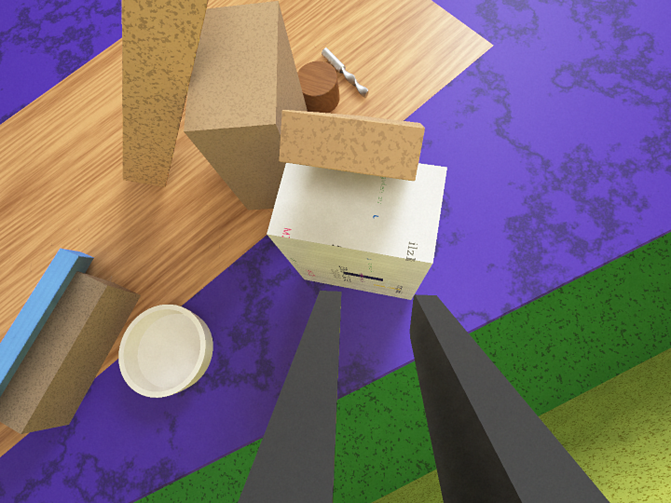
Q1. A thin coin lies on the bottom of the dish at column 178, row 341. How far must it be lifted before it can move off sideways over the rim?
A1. approx. 1.8 cm

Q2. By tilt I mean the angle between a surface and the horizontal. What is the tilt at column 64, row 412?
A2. approx. 90°

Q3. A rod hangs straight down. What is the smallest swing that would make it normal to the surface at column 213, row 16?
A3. approx. 0°

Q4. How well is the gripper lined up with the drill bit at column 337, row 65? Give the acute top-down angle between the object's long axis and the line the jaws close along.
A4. approx. 51°

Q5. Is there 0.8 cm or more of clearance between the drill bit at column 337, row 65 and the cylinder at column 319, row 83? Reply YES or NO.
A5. YES

